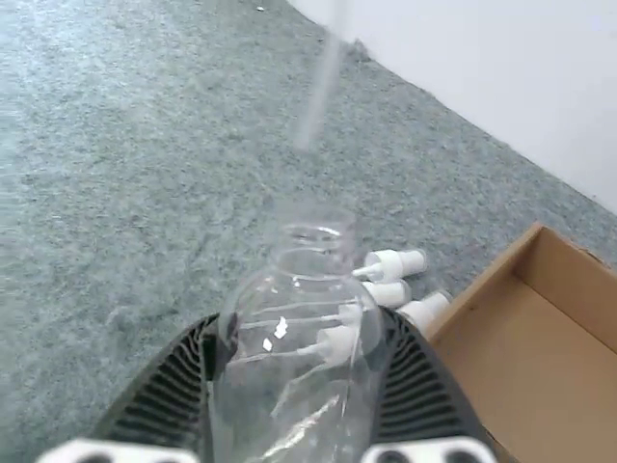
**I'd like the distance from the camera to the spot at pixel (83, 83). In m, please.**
0.360 meters or so.

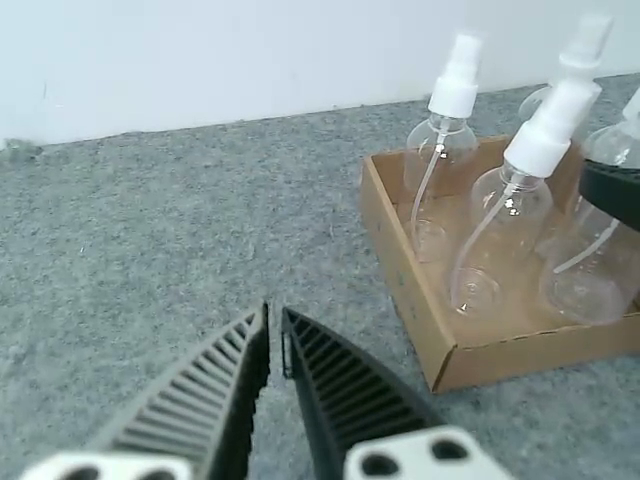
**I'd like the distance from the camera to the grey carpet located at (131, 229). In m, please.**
0.320 meters or so.

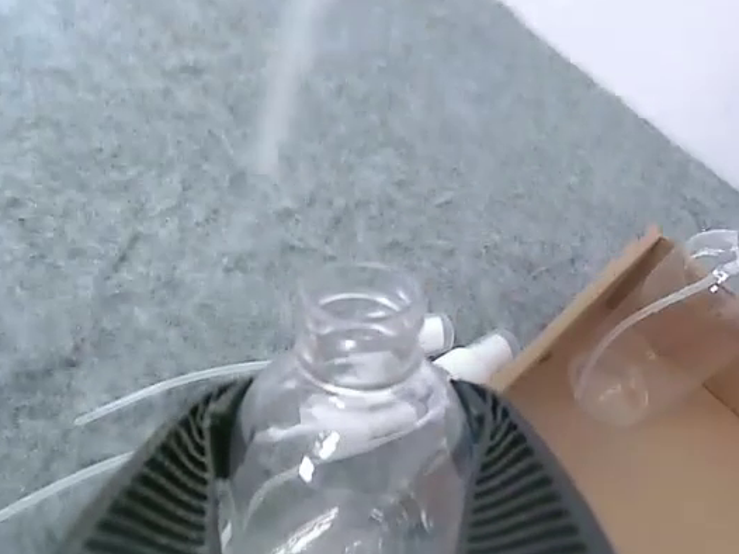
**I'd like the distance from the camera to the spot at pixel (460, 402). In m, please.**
0.123 meters or so.

